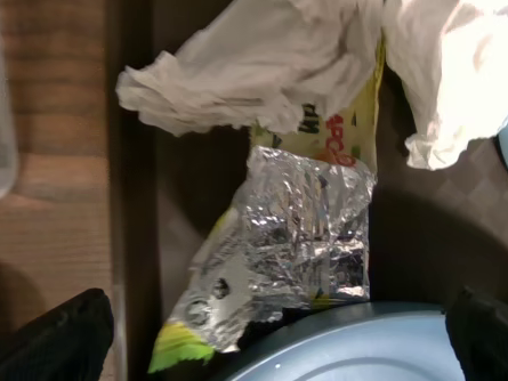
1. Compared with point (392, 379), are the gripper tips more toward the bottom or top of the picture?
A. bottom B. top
B
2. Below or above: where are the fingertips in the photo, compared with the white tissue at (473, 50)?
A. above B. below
B
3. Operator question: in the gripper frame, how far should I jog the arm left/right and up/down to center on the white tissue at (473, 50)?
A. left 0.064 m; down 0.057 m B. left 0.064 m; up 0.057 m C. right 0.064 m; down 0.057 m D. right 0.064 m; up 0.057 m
D
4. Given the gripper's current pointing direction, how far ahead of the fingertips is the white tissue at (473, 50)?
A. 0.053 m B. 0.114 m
A
